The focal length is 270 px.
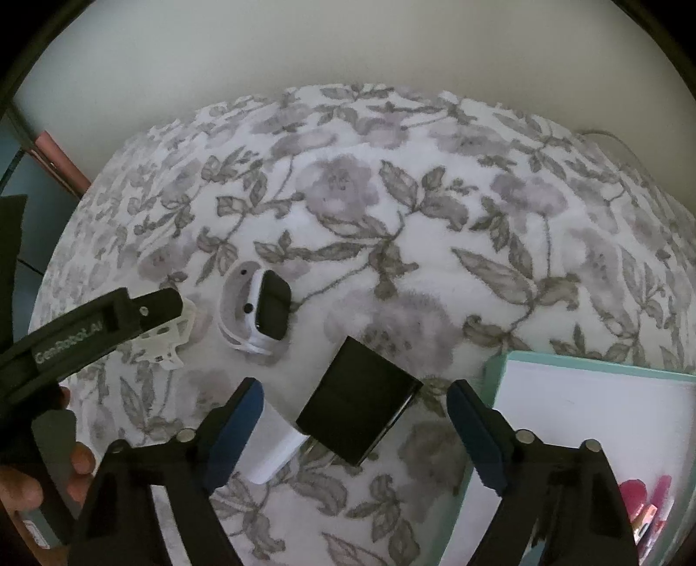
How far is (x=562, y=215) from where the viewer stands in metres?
0.15

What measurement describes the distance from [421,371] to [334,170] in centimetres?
16.5

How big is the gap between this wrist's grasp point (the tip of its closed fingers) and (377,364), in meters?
0.02

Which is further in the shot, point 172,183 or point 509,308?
point 172,183

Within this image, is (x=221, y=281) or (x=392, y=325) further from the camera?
(x=221, y=281)

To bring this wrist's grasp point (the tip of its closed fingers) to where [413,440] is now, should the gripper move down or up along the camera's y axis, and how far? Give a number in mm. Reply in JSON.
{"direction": "down", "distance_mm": 36}

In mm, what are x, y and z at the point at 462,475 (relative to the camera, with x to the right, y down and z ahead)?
(60, 93, 117)

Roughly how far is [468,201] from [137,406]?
308 millimetres

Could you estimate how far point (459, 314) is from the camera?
146mm

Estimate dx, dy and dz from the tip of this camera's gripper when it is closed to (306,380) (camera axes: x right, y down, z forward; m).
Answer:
(-0.027, 0.006, 0.019)

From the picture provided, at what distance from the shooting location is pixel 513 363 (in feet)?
0.42

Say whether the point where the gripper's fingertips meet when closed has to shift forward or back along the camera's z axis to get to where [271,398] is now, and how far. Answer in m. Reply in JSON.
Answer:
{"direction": "forward", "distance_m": 0.019}

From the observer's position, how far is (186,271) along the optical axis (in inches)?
7.52

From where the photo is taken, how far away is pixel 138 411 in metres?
0.16

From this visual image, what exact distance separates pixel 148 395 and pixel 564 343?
30.2cm

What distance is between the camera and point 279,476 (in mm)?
131

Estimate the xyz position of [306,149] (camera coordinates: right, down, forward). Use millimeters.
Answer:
(-42, -146, 216)

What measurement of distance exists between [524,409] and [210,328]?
20.6 cm

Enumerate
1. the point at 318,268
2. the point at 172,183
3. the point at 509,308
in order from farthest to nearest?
the point at 172,183
the point at 318,268
the point at 509,308

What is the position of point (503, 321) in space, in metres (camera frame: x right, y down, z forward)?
(0.089, 0.009, 0.140)

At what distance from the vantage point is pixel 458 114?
208 millimetres

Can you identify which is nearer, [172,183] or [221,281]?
[221,281]

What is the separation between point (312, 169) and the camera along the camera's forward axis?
0.20 metres

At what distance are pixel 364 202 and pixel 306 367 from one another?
119mm

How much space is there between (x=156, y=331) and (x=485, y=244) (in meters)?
0.23

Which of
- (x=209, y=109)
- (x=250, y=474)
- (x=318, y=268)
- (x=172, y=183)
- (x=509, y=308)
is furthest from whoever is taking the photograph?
(x=209, y=109)

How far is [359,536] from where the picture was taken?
112 mm
